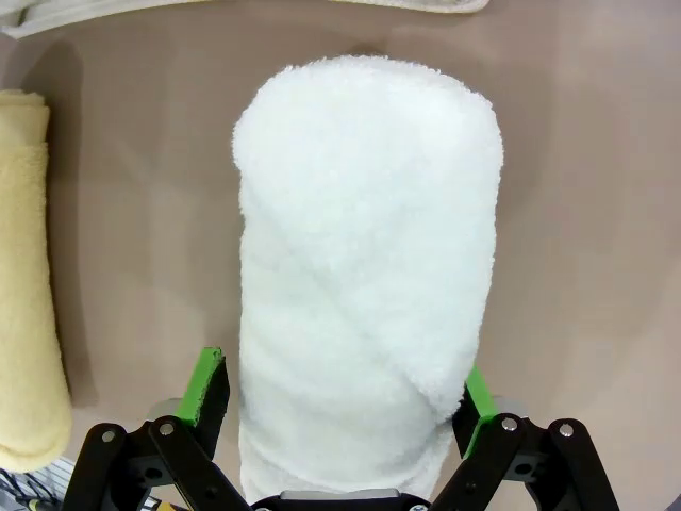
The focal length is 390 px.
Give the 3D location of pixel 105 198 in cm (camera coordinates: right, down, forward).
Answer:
(-11.6, -3.2, 16.3)

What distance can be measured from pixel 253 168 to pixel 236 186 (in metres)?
0.077

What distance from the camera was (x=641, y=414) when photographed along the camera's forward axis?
6.80 inches

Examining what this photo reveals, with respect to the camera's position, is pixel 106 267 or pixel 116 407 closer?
pixel 106 267

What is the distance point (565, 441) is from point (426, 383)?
42mm

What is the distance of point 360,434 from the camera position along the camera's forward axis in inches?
3.91

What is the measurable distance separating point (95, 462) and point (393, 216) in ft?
0.298

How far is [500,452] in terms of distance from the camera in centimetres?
8.0

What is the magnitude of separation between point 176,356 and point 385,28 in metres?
0.182

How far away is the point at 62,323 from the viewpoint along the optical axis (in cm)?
18.7

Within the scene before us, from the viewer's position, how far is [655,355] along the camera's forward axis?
0.161 metres

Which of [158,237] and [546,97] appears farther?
[158,237]

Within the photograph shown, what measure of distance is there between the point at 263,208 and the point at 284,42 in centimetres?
9.4

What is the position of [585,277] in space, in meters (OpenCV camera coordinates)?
(0.113, 0.007, 0.154)

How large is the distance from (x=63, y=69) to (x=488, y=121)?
0.203m

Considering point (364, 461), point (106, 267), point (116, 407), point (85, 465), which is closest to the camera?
point (85, 465)

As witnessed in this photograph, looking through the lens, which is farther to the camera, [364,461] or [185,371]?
[185,371]

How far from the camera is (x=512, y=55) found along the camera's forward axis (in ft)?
0.430

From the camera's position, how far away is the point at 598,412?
174 mm

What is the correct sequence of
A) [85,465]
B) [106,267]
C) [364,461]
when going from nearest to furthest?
1. [85,465]
2. [364,461]
3. [106,267]

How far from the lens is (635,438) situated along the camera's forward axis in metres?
0.177

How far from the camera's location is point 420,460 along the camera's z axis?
0.357 feet

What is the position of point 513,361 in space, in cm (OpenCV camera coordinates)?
(8.2, 4.7, 16.8)
